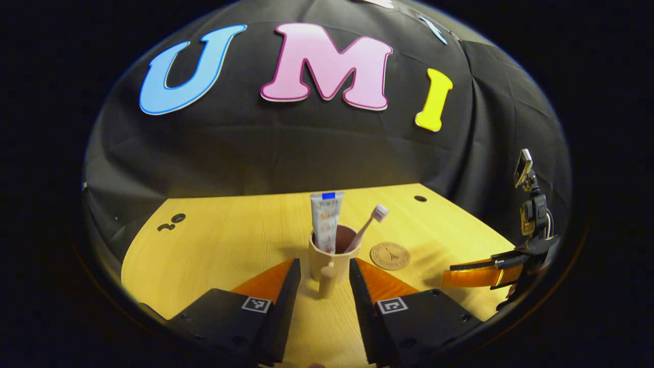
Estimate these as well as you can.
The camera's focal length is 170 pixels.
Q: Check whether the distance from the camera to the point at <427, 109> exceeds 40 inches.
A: no
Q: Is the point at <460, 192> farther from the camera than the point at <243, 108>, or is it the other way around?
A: point at <460, 192>
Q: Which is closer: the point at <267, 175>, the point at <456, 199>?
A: point at <267, 175>
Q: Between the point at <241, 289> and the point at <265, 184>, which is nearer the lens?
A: point at <241, 289>
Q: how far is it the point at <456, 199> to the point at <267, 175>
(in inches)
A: 38.1
